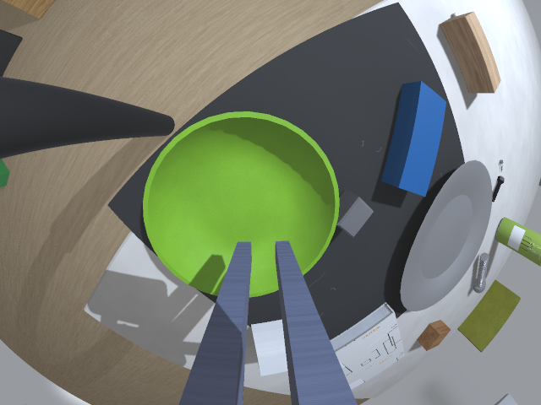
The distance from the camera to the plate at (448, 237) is 8.1 in.
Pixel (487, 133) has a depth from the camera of 7.2 in.
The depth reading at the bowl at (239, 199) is 5.4 in.
